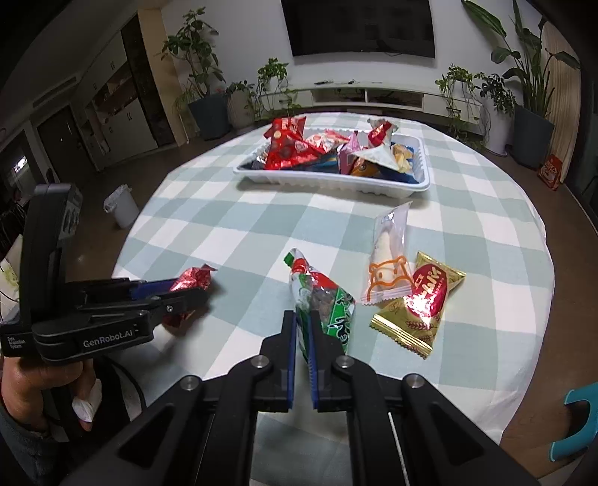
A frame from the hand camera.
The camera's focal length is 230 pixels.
Measured point to point, the point at (213, 351) and the green snack bag at pixel (321, 299) are one hundred four millimetres apart.
Measured point to point, the point at (181, 136) and the point at (389, 314) are three thousand three hundred eighty-eight millimetres apart.
Measured point to point, the point at (267, 116) and the point at (233, 339) are two thousand four hundred eighty-seven millimetres apart.
Measured point to point, the point at (361, 246) and the point at (459, 356) are one hundred thirty-nine millimetres apart.
Along the camera's viewing axis, the point at (213, 351) is one hundred seventy millimetres out.
Measured from the camera, the green snack bag at pixel (321, 299) is one hundred forty-three millimetres away.
The point at (267, 116) appears at a camera distance of two thousand eighty-four millimetres.
The point at (459, 356) appears at a camera distance of one hundred thirty millimetres.
